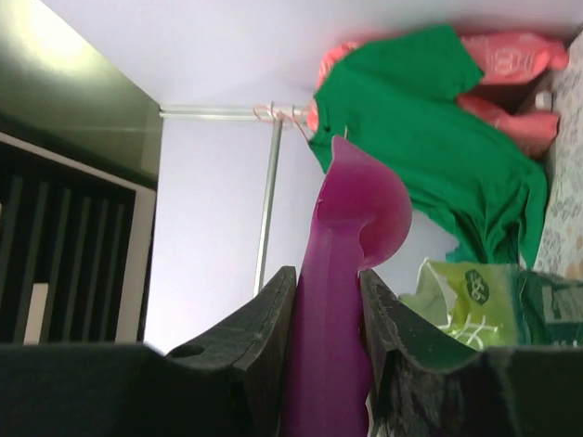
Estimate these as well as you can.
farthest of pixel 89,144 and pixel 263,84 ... Pixel 89,144.
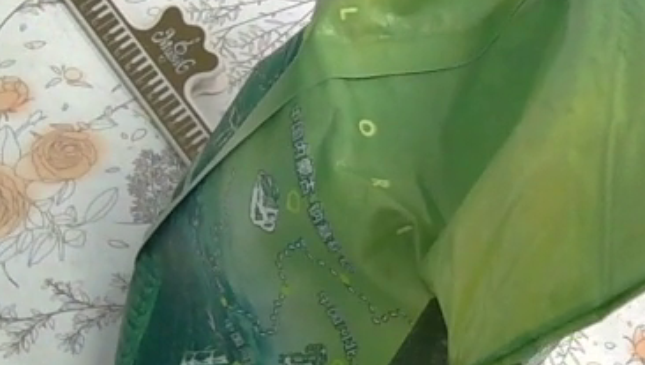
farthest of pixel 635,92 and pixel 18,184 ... Pixel 18,184.
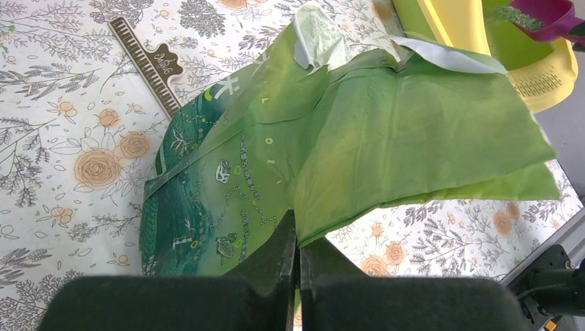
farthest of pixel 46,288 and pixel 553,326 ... Pixel 553,326.
